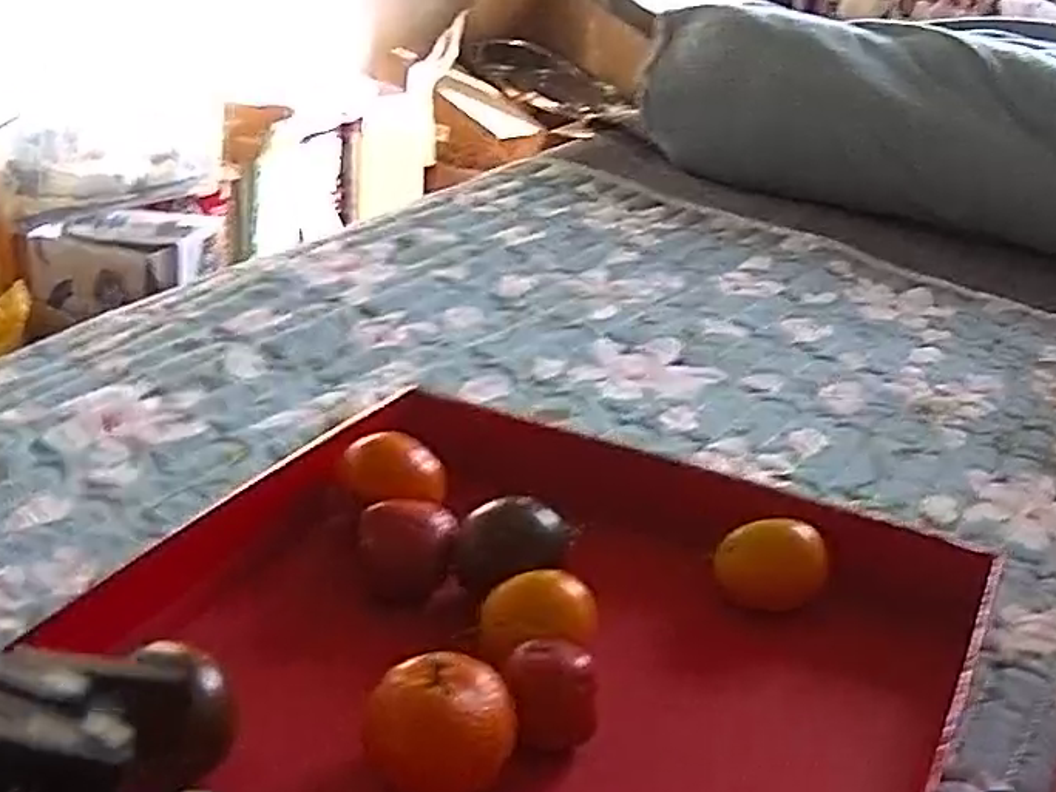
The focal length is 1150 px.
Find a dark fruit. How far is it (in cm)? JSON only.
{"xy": [406, 539], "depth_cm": 37.3}
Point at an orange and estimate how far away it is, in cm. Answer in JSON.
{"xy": [440, 714], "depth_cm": 29.8}
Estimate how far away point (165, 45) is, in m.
1.848
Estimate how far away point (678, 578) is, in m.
0.411
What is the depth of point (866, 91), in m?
0.800
